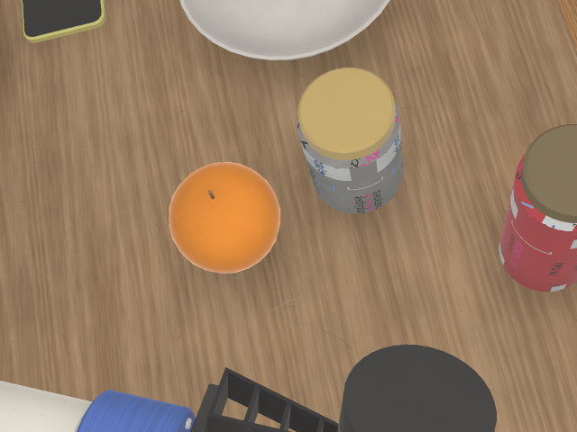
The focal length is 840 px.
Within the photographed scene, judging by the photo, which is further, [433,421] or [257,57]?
[257,57]

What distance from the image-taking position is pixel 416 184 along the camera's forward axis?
64.6cm

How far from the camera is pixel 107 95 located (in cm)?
72.0

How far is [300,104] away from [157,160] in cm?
17.3

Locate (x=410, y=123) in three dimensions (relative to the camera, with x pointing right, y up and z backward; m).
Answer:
(0.097, 0.073, -0.667)

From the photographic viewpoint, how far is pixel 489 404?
315mm

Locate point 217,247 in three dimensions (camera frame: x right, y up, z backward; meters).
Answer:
(-0.049, -0.022, -0.583)

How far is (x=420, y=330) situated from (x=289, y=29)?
282 millimetres

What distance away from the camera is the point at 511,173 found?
638 millimetres

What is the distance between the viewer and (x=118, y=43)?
2.425ft

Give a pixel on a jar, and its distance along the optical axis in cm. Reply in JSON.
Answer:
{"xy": [352, 139], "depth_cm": 54.9}

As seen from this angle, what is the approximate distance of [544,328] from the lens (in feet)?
1.94

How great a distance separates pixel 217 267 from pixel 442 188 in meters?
0.18

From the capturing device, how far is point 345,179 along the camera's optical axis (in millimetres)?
581

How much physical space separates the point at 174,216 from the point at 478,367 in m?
0.24

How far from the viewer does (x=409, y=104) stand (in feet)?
2.21

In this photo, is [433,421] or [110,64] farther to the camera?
[110,64]
